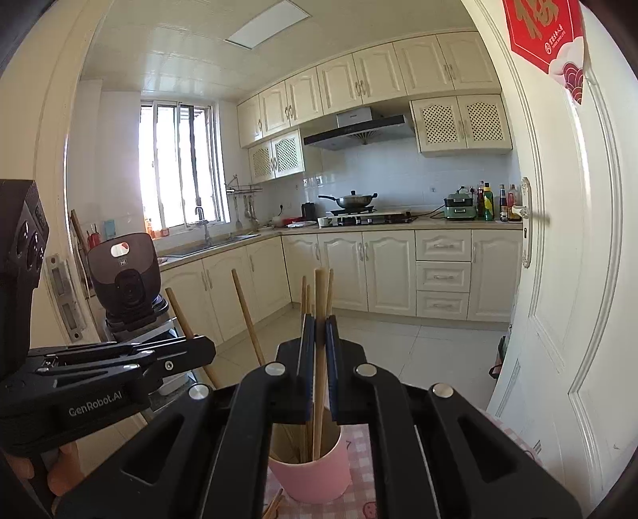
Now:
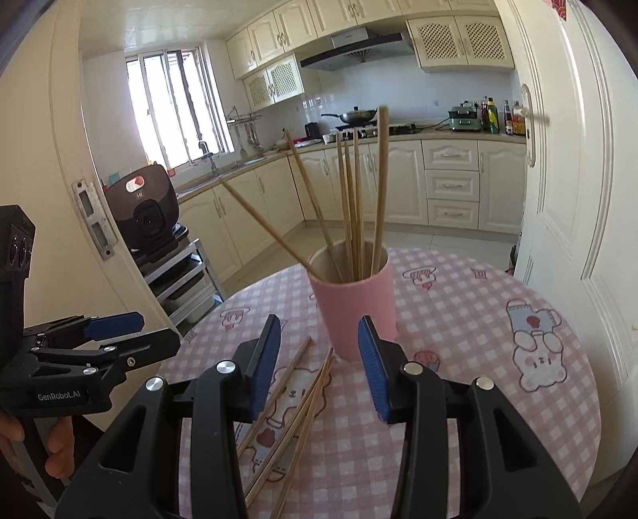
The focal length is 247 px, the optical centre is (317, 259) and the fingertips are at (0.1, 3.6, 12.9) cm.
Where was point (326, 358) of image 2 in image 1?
[275, 497]
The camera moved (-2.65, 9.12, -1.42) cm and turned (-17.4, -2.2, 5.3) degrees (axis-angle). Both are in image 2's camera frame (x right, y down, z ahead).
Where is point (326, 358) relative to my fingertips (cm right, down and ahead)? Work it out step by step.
In image 1: (275, 497)
Lens distortion: too large to triangulate
Depth by eye ≈ 26.1 cm
Right of the camera ≈ 1.0 cm
Down from the camera ≈ 11.1 cm
Offset = (right, down, depth) - fingertips = (1.0, 11.1, 26.1) - (0.1, 3.6, 12.9) = (0.9, 7.5, 13.2) cm
If I closed now, would that point be between the fingertips? no
